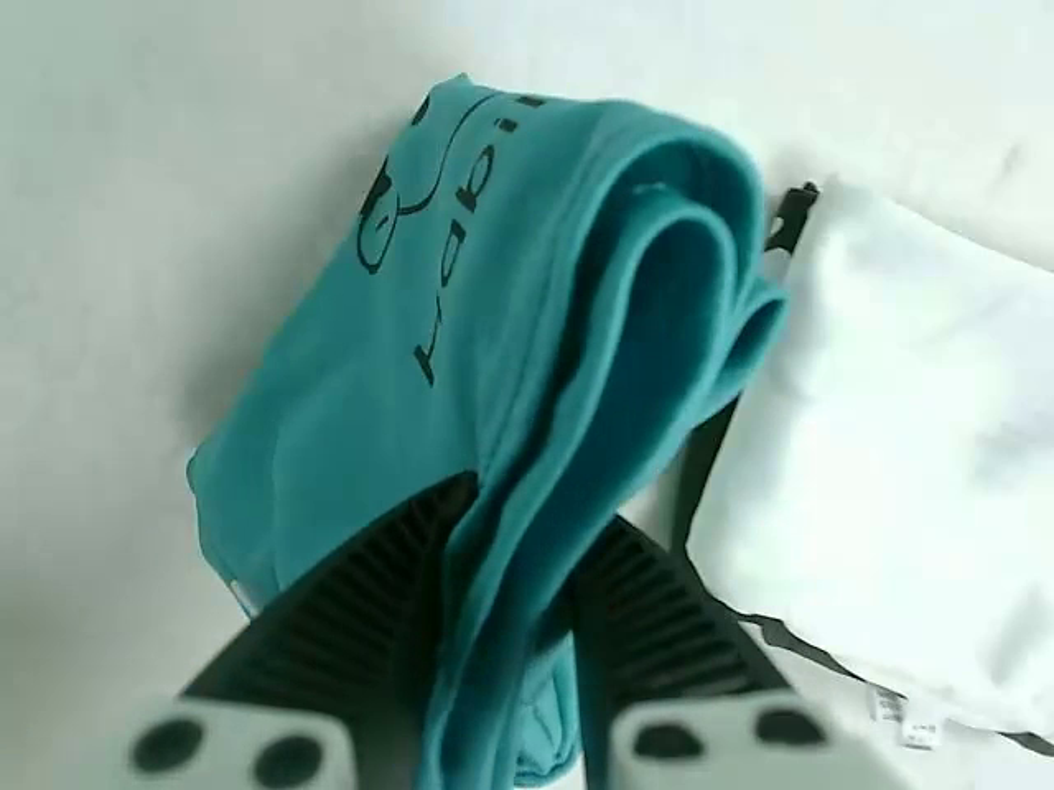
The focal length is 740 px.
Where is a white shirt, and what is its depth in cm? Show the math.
Position in the image: (888, 478)
Edge pixels: (861, 678), (980, 246)
Apparent size = √((980 − 861)² + (678 − 246)²) = 448 px
Real size ≈ 14.3 cm
Depth = focal length × real size / apparent size = 740 × 14.3 / 448 = 23.6 cm
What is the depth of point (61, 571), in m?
0.244
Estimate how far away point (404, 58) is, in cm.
24.3
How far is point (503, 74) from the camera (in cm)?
24.6
